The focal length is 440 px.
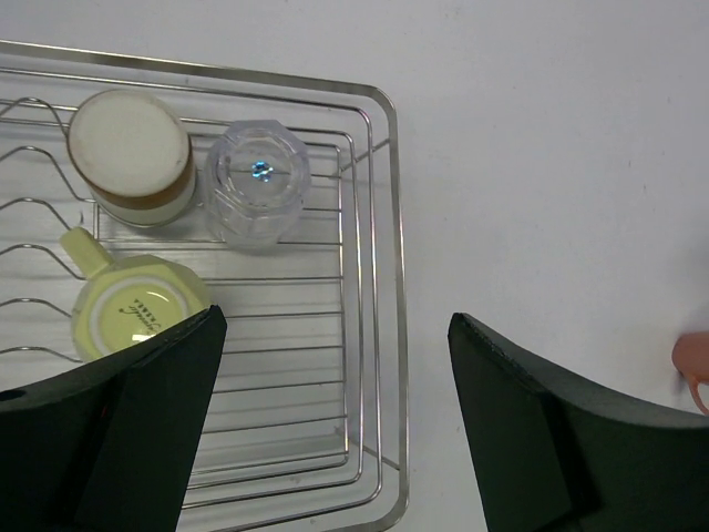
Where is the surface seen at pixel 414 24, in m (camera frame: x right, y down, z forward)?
(0.065, -0.255, 0.450)

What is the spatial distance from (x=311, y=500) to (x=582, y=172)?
1.498 feet

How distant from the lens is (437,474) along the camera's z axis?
0.42 metres

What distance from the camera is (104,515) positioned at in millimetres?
81

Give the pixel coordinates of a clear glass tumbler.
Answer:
(257, 183)

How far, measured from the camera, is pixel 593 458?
0.06 m

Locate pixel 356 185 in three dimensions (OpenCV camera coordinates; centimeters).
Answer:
(0.3, -7.7, 40.1)

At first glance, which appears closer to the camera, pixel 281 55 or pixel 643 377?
pixel 281 55

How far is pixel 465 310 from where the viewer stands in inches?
17.41

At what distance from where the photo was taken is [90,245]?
25.8 cm

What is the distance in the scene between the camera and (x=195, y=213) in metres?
0.37

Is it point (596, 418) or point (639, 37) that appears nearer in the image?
point (596, 418)

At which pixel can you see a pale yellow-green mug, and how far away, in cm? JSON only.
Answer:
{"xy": [133, 316], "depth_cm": 22.5}

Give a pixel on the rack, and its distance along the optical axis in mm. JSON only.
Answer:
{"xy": [382, 222], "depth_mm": 423}

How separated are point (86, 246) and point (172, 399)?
0.636 feet

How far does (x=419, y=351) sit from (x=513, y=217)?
0.592 feet

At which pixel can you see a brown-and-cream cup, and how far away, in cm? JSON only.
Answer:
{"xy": [131, 155], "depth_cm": 25.3}

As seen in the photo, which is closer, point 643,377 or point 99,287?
point 99,287

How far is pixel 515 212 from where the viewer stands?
47.1 centimetres

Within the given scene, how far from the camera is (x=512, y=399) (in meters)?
0.09

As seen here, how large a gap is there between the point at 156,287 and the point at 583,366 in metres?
0.45
